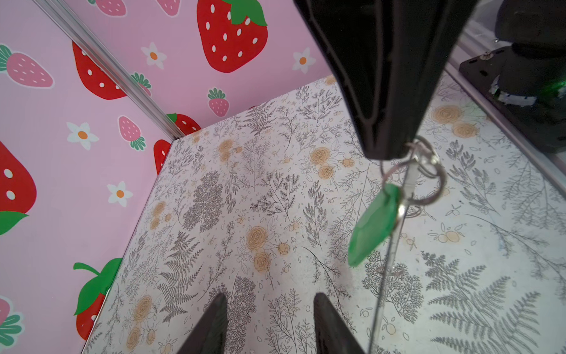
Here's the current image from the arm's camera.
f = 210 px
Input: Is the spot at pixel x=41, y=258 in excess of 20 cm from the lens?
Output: Yep
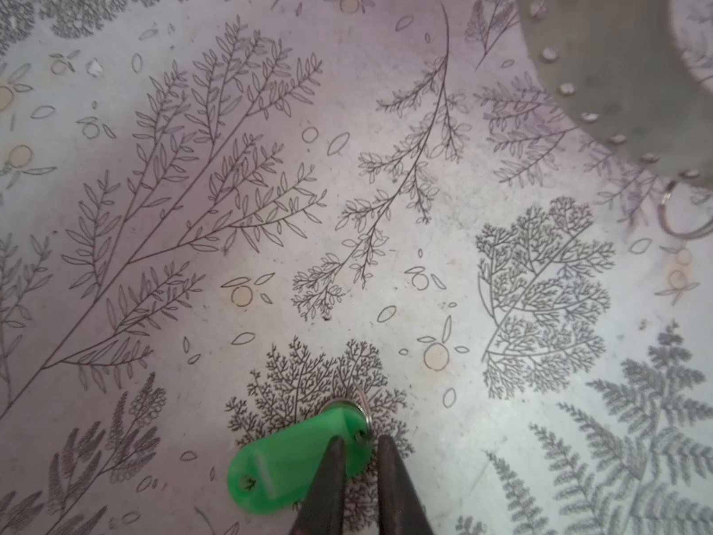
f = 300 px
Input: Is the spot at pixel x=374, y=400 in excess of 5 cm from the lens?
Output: Yep
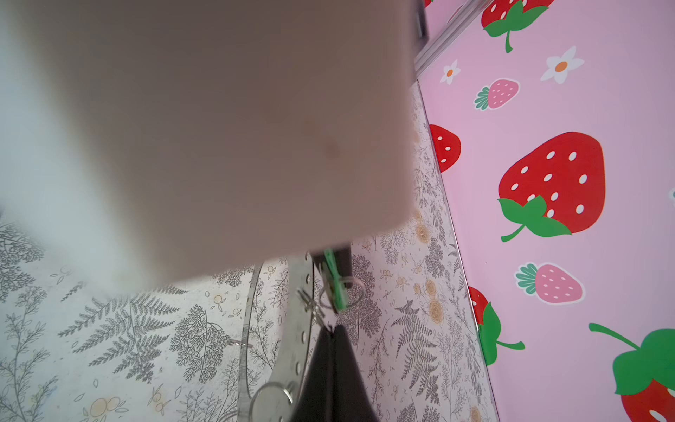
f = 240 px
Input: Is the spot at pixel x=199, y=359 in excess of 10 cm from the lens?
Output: Yep
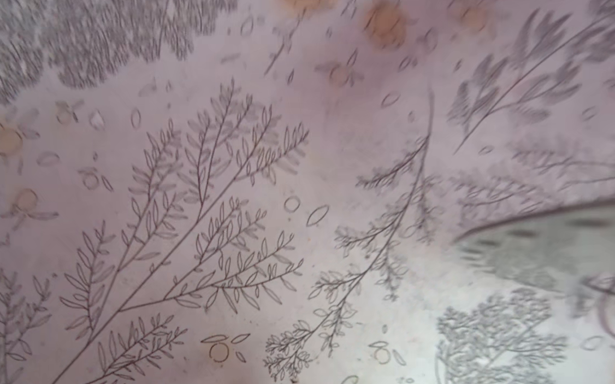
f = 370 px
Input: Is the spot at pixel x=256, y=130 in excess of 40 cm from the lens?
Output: Nope
